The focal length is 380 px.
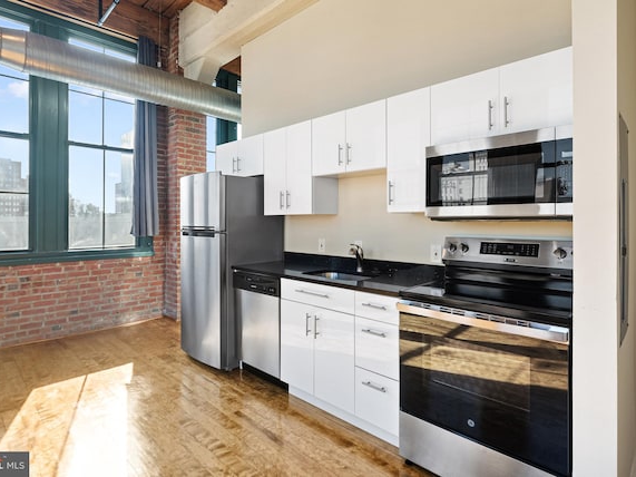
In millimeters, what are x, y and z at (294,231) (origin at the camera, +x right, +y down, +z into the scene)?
(-244, -74, 3872)

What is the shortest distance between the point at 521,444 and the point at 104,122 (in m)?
5.30

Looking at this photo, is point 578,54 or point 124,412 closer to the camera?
point 578,54

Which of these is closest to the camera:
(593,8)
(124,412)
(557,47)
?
(593,8)

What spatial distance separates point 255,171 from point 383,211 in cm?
138

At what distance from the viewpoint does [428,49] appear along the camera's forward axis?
2.83 m

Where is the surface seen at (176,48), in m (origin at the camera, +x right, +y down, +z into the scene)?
(-1.94, -2.59, 5.09)

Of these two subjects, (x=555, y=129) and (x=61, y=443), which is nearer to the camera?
(x=555, y=129)

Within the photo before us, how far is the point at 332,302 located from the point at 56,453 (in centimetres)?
189

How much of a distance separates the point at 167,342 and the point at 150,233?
4.98 ft

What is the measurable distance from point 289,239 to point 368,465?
2279 mm

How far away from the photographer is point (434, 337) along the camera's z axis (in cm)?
204

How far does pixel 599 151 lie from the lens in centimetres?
151

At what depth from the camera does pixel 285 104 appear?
3.94 metres

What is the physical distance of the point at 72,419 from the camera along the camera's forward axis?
2560mm

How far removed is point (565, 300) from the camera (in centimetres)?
181

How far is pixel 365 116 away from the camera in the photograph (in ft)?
8.99

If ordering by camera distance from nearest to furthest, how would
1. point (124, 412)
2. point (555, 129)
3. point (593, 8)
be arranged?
1. point (593, 8)
2. point (555, 129)
3. point (124, 412)

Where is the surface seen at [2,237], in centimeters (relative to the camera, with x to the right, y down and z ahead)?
(-343, -1, 400)

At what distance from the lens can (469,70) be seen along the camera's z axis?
103 inches

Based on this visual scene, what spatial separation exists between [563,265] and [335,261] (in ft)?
6.21

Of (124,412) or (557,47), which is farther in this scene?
(124,412)

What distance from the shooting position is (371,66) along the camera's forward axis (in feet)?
10.5
